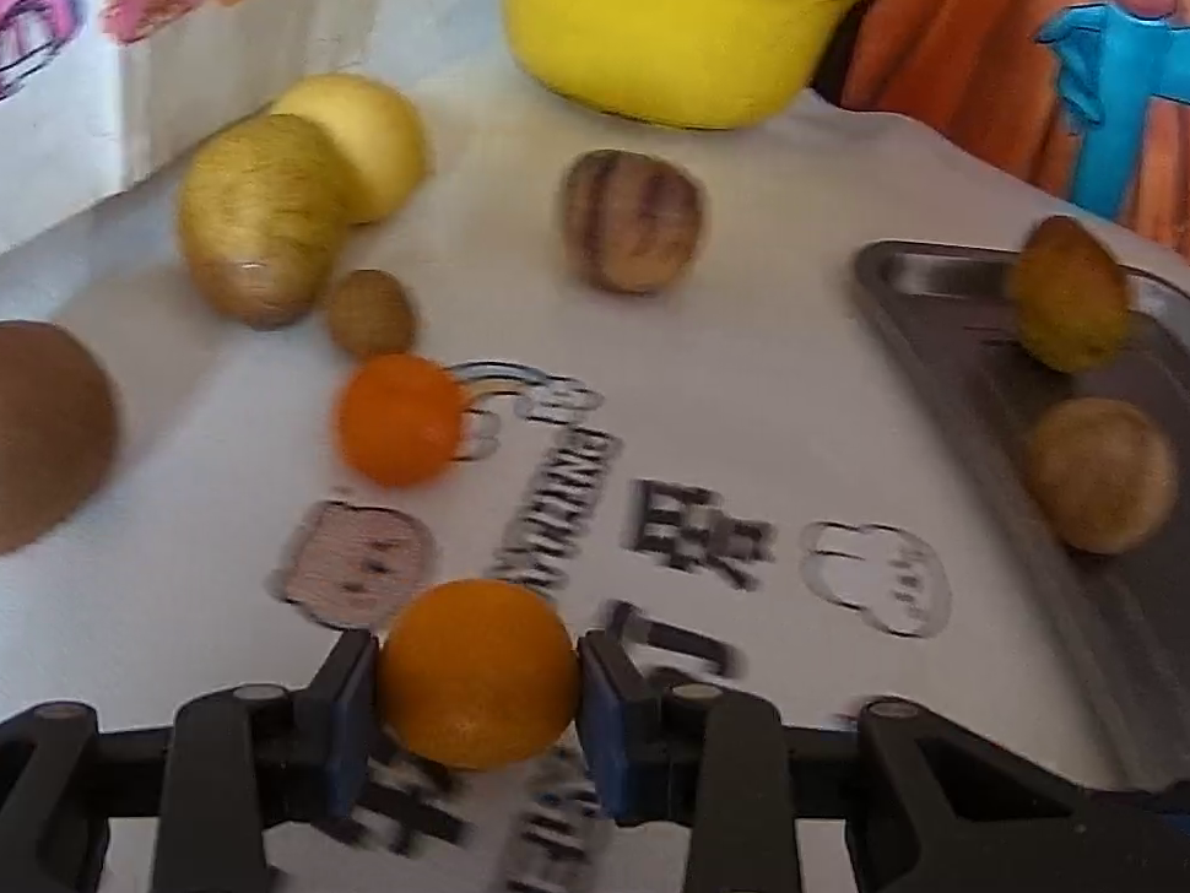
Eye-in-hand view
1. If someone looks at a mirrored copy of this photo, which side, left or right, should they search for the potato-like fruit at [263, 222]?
right
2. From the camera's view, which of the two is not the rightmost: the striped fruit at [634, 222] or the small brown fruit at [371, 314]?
the small brown fruit
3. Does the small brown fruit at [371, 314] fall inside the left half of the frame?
yes
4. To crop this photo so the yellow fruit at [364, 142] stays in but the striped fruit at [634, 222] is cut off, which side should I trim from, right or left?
right
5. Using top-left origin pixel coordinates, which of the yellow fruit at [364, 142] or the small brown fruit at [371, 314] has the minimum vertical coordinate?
the yellow fruit
